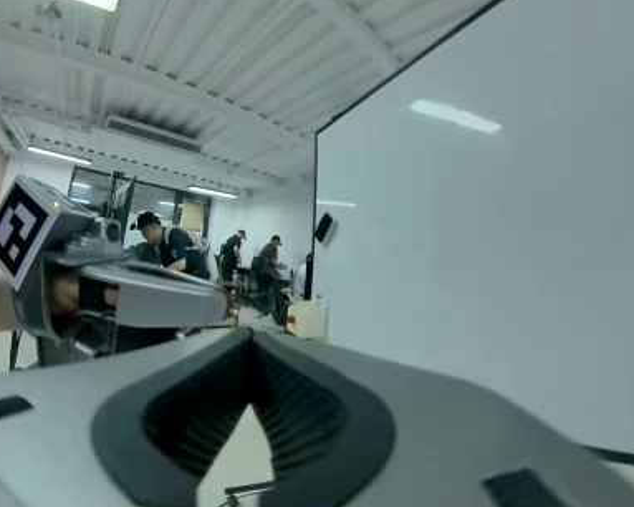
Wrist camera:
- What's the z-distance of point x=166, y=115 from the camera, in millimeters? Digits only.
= 2546
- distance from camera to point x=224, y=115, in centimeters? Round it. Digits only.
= 244
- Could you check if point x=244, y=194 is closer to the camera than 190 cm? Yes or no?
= no
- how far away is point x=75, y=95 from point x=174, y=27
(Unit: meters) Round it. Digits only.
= 1.92
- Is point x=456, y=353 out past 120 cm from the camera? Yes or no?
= no
